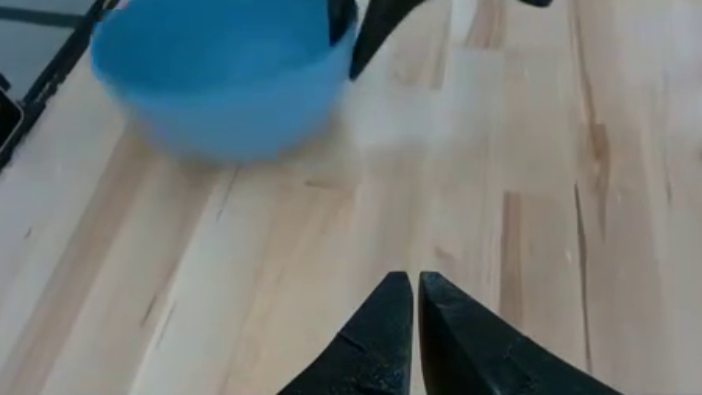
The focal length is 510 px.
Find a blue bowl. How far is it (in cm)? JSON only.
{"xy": [219, 64], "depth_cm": 33.9}
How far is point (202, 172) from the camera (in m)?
0.322
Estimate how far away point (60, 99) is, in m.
0.360
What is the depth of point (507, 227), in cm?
29.5
